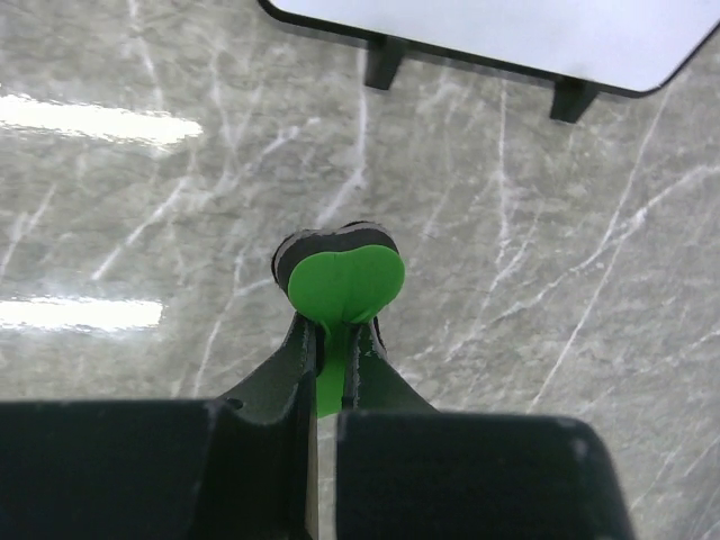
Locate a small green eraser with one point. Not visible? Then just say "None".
(343,282)

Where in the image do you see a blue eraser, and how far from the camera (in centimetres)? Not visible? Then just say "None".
None

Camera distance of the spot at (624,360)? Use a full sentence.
The distance between the lens and the spot at (624,360) is 42.7 cm.

